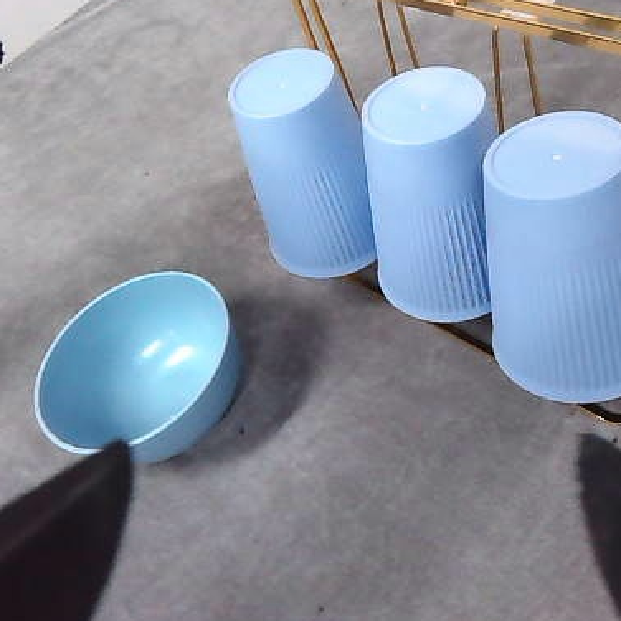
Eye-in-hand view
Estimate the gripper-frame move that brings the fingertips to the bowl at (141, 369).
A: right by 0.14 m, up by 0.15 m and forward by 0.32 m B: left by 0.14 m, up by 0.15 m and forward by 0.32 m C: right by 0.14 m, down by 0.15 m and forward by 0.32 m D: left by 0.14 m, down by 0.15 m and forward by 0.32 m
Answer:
D: left by 0.14 m, down by 0.15 m and forward by 0.32 m
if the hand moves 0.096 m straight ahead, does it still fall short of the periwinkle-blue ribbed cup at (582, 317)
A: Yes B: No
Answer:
A: Yes
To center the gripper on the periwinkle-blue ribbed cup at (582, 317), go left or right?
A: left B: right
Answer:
B: right
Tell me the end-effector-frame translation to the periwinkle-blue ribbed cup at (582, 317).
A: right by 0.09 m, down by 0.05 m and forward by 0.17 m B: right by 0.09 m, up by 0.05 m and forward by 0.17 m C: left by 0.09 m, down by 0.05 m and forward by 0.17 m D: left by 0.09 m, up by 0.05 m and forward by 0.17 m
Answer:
A: right by 0.09 m, down by 0.05 m and forward by 0.17 m
